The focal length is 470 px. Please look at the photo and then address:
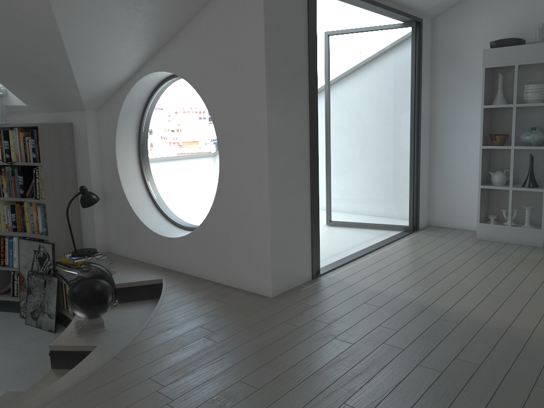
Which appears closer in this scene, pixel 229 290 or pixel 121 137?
pixel 229 290

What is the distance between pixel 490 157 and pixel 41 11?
25.3 meters

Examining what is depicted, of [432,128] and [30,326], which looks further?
[432,128]

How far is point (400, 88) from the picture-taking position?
26.2 meters

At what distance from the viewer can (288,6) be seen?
3.45 m

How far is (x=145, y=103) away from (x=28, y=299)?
2358 mm

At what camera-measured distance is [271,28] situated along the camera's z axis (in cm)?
333

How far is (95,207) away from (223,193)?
1797 mm

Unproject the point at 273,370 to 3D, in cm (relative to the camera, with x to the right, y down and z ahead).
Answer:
(1, 96, 250)

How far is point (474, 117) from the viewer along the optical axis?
5.32 metres

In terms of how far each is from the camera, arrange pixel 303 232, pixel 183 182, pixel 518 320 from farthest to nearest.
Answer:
pixel 183 182
pixel 303 232
pixel 518 320

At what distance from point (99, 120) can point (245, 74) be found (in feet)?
6.78

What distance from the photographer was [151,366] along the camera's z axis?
2572 mm

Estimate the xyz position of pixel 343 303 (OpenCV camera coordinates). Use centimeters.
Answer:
(52, 82, 339)

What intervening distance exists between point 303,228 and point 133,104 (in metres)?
2.10

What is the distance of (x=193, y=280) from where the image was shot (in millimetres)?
3977

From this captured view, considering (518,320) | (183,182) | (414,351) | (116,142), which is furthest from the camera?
(183,182)

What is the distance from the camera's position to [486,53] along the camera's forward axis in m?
4.80

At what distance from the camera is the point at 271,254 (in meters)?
3.50

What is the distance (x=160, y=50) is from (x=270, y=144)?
4.63 ft

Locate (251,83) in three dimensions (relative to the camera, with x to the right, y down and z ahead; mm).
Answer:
(-148, -767, 3401)

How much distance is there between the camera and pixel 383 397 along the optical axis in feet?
7.32

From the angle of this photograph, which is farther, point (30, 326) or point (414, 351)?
point (30, 326)
